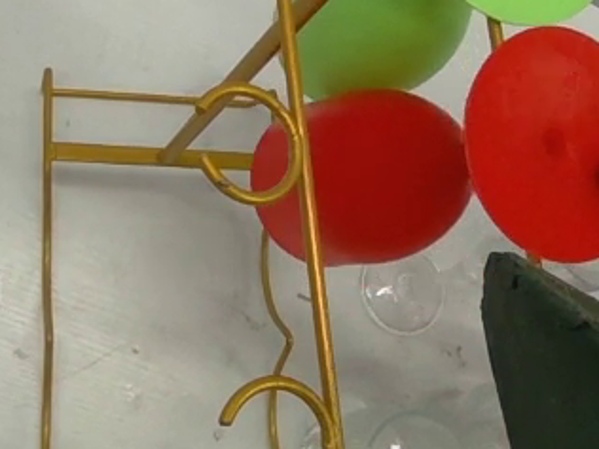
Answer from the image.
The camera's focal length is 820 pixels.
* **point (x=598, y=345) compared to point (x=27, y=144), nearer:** point (x=598, y=345)
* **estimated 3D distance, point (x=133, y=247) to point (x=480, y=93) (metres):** 0.341
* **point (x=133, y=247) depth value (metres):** 0.548
